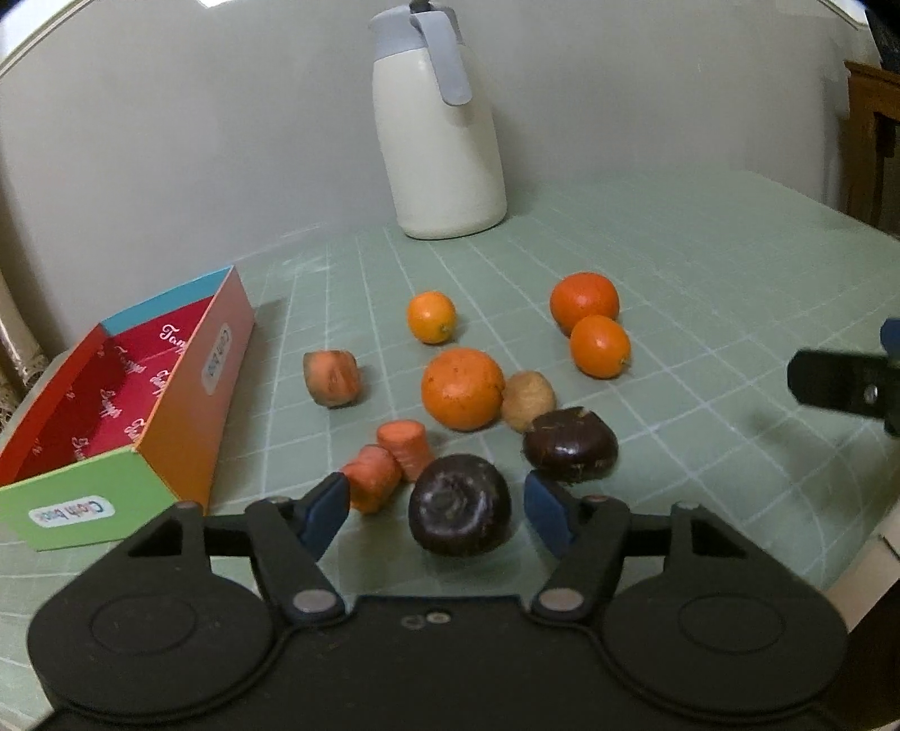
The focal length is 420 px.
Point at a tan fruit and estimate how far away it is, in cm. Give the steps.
Location: (527, 398)
Edge pixels: (501, 415), (548, 381)
Size in pixels = √((548 - 501)² + (415 - 381)²) = 58 px
Actual size ≈ 2.6 cm
Depth = focal length · actual size / size in pixels = 420 · 2.6 / 58 = 18.8 cm
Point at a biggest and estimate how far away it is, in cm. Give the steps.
Location: (462, 387)
Edge pixels: (456, 431), (468, 347)
Size in pixels = √((468 - 456)² + (431 - 347)²) = 85 px
Actual size ≈ 3.9 cm
Depth = focal length · actual size / size in pixels = 420 · 3.9 / 85 = 19.3 cm
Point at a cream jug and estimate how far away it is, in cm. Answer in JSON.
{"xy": [442, 130], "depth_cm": 35.1}
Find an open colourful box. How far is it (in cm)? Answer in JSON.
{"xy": [186, 416], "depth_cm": 18.7}
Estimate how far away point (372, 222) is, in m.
0.536
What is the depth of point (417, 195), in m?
0.402
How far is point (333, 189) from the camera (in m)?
0.501
